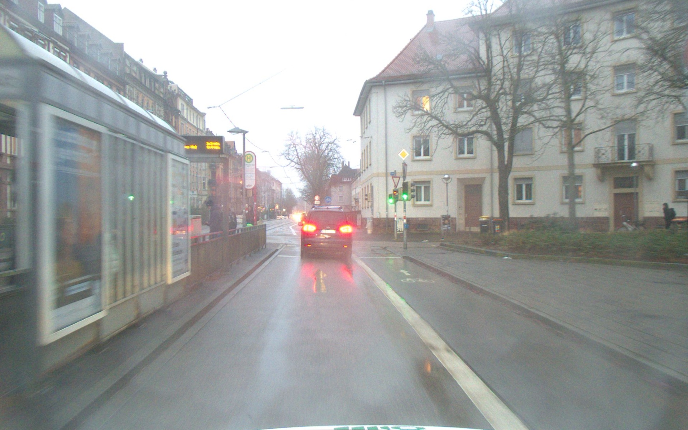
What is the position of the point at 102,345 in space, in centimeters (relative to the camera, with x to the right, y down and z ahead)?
(-248, 128, 579)

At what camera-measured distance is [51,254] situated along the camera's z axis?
15.3ft

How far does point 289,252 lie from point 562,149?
2030 centimetres

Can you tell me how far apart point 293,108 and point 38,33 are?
37240mm

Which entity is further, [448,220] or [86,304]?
[448,220]

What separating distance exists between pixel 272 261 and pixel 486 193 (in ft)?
76.9

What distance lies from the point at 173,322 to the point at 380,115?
3454 cm

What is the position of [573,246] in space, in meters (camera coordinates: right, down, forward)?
(6.03, 0.90, 15.60)

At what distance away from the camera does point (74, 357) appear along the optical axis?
5.22 metres

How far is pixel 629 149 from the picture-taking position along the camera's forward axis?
234 inches

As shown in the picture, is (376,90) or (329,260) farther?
(376,90)

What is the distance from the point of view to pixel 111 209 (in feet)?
20.3

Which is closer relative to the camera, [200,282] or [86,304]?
[86,304]

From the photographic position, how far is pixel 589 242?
1571 centimetres

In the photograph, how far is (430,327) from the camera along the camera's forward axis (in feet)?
25.4

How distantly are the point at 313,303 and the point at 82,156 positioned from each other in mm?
5527

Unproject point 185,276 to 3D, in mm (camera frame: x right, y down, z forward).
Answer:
(-2628, 984, 9270)

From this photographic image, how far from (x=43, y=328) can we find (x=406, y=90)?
37463mm

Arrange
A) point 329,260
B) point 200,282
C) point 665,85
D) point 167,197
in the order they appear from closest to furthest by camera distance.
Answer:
1. point 665,85
2. point 167,197
3. point 200,282
4. point 329,260

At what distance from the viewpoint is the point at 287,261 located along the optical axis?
19.2 metres

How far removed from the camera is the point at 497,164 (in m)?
38.0

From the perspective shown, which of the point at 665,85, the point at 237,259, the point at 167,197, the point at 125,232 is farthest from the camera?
the point at 237,259

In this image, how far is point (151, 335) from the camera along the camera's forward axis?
6.76 meters
